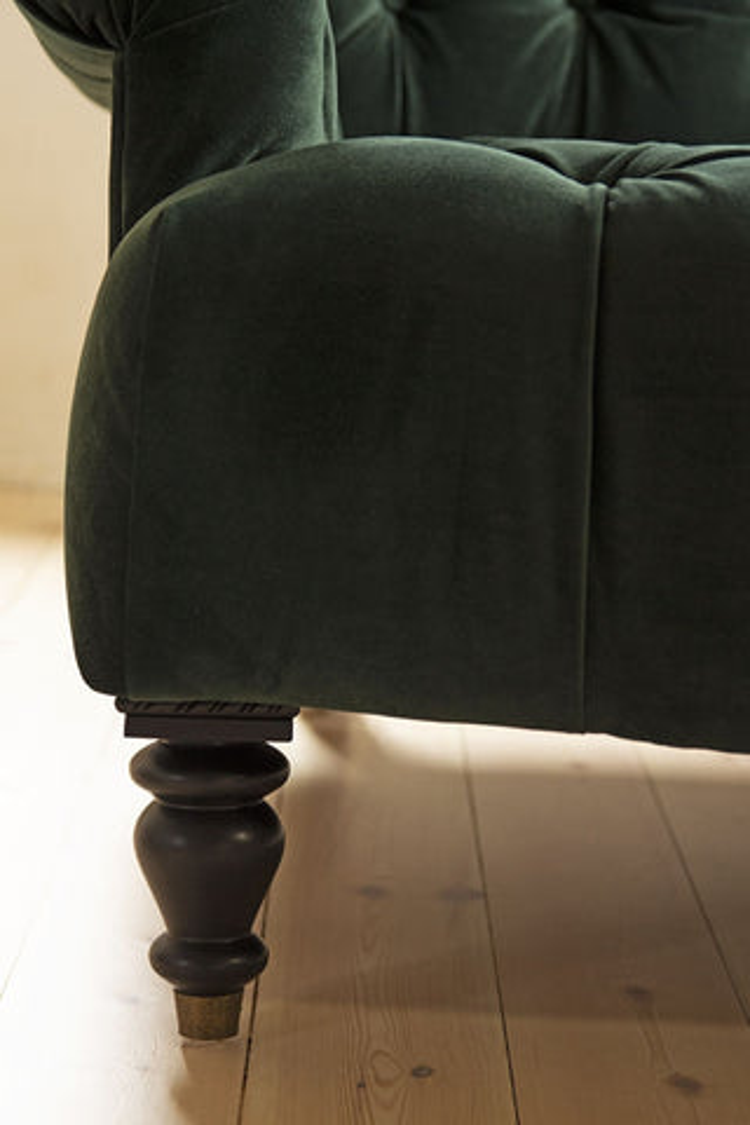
### check: width of the dark wood leg near (x=209, y=861) < 0.1 meters?
Yes.

### From the dark wood leg near (x=209, y=861), how far is the brass foot cap near (x=209, y=1016)? A rough figure will do.
About 0.1 meters.

### Does the brass foot cap have a width larger than 0.021 meters?
Yes.

